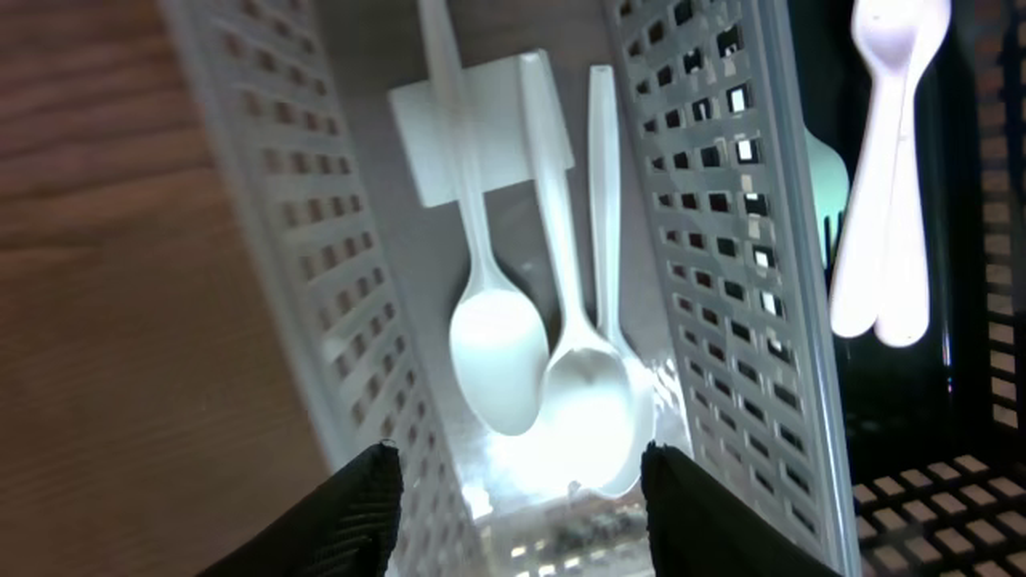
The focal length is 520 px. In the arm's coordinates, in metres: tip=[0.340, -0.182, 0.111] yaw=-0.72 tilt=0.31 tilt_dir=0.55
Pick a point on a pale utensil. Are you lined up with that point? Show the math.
Pale utensil: at (497, 329)
Spot straight below the gripper: (488, 325)
Offset right in the picture ≈ 0.003 m
Offset up in the picture ≈ -0.002 m
Picture right, in the arm's axes = (cos(yaw), sin(yaw)) = (cos(-0.72), sin(-0.72)) = (0.752, -0.659)
Picture up, in the arm's axes = (-sin(yaw), cos(yaw)) = (0.659, 0.752)
Move = offset right * picture right + offset up * picture up = 0.003 * (0.752, -0.659) + (-0.002) * (0.659, 0.752) = (0.001, -0.003) m
New position = tip + move = (0.340, -0.182) + (0.001, -0.003) = (0.341, -0.185) m
Distance to move = sqrt(0.001^2 + (-0.003)^2) = 0.003 m
Lined up (within 0.02 m)? 0.003 < 0.02, so yes
